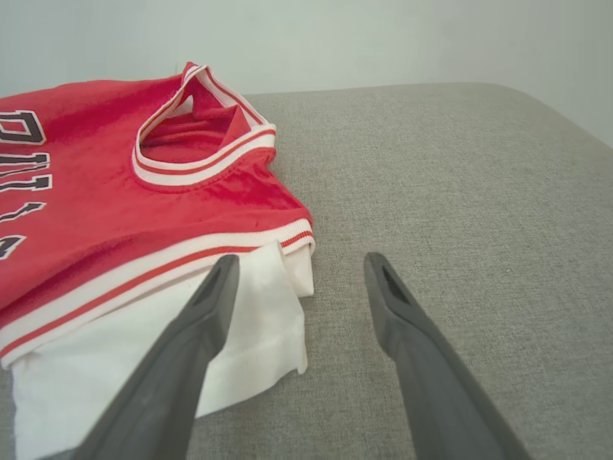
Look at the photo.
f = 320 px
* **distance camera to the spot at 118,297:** 14.0 centimetres
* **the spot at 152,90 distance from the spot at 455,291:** 29.0 centimetres
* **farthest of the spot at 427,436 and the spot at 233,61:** The spot at 233,61
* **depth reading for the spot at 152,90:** 28.3 centimetres
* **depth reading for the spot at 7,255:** 15.6 centimetres
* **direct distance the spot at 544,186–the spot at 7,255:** 33.4 centimetres
